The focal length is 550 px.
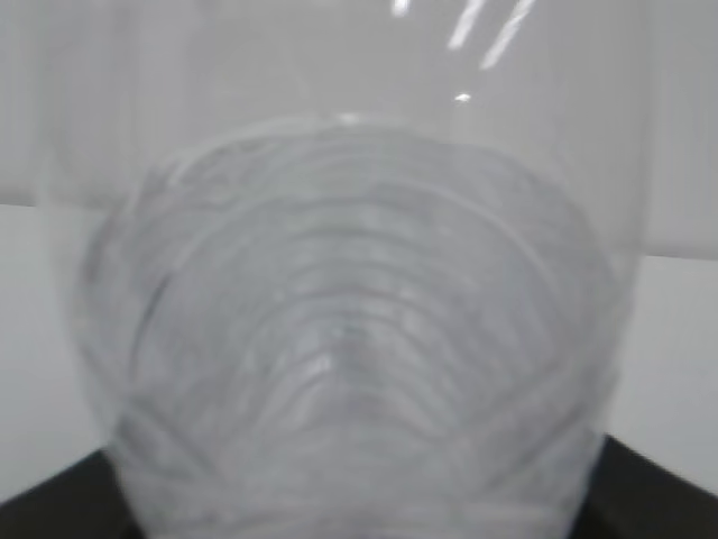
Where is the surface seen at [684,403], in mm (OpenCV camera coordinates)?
(186, 89, 320)

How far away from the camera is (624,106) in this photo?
0.385 m

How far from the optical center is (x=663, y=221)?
436mm

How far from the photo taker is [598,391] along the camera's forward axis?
0.328m

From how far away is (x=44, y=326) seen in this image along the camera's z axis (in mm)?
361

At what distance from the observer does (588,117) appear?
390 millimetres

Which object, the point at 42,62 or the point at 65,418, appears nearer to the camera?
the point at 65,418

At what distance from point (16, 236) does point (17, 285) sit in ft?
0.217

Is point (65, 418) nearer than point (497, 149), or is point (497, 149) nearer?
point (65, 418)

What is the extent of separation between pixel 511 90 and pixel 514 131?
0.030 m

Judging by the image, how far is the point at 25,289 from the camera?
0.389 m

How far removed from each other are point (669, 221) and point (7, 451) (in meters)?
0.468

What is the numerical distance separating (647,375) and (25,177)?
494 mm

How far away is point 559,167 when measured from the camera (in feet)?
1.338

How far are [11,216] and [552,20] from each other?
17.46 inches

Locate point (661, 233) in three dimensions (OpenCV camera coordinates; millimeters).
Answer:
(239, -13, 443)

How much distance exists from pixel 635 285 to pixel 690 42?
16.8cm

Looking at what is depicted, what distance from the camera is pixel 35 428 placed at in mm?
298

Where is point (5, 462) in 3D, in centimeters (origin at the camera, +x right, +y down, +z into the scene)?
(-18.1, 10.8, 28.2)

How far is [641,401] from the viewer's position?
0.320 meters
